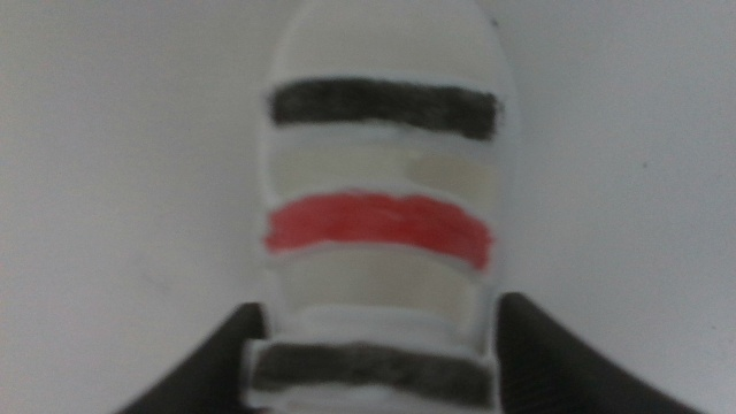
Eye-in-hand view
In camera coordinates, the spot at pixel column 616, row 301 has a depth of 133 millimeters.
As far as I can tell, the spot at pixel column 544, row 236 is 134 millimeters from the camera.
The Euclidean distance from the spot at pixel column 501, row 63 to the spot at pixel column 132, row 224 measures 107 millimeters.
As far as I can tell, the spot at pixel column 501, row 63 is 132 millimeters from the camera.
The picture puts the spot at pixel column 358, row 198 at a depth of 88 millimeters.
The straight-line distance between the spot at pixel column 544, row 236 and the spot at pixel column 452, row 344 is 59 millimeters.
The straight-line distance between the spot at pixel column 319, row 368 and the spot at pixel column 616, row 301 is 89 millimeters.
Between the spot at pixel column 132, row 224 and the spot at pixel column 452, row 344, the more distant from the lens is the spot at pixel column 132, row 224.
